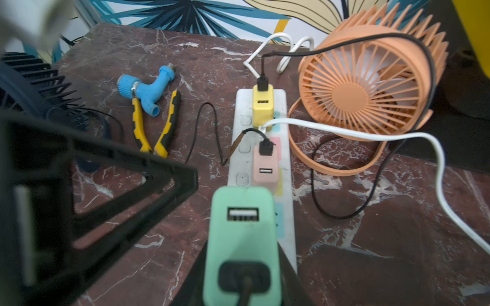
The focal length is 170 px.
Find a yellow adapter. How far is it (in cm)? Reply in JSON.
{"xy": [262, 105], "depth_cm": 20.5}
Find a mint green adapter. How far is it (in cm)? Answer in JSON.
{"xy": [242, 240], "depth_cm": 6.3}
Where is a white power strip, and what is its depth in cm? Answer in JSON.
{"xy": [240, 161], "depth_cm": 22.5}
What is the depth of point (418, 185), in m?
0.228
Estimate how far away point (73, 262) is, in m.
0.063
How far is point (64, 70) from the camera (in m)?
0.378
